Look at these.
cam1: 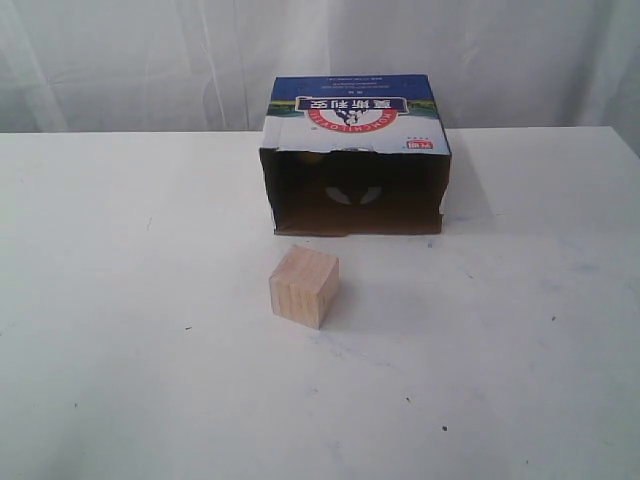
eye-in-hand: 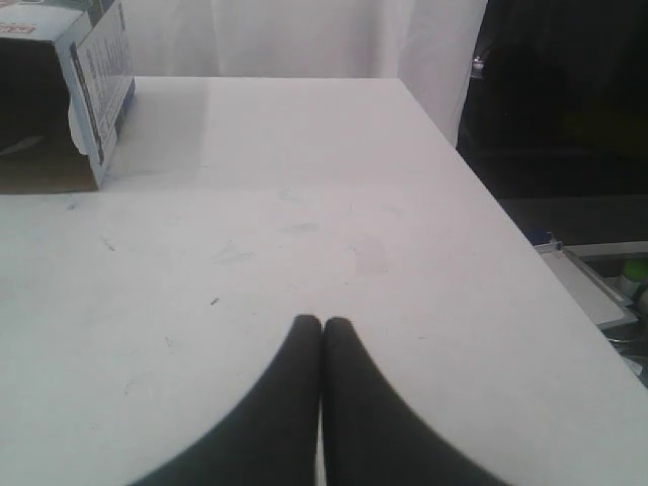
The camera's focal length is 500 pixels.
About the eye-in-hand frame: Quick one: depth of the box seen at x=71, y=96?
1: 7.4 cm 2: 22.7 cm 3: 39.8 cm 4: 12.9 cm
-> 3
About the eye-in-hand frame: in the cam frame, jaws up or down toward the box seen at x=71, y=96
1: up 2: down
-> 1
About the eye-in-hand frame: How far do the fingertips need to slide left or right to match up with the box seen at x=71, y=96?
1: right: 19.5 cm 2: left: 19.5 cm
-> 2
